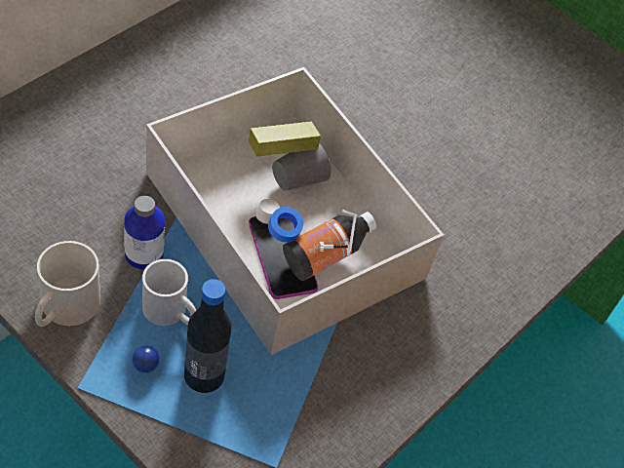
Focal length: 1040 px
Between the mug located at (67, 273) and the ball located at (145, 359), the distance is 0.20 m.
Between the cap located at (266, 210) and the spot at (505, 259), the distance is 0.41 m.
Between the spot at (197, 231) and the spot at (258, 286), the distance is 0.19 m.
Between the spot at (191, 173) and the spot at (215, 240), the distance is 0.21 m.
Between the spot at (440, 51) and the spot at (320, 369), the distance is 0.76 m.
